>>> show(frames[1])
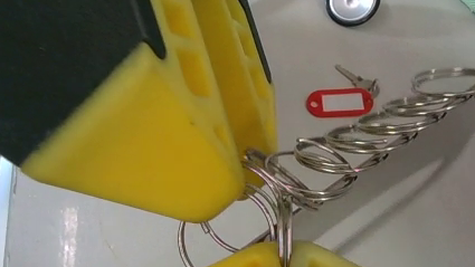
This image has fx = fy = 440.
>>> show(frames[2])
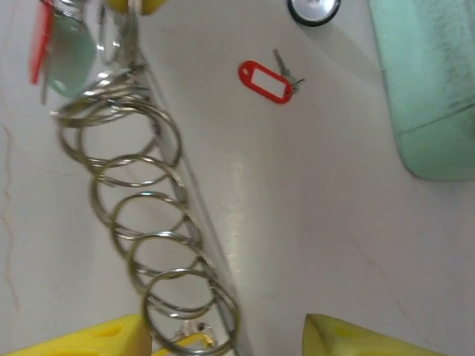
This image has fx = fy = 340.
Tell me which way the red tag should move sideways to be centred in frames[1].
left
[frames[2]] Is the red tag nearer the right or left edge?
left
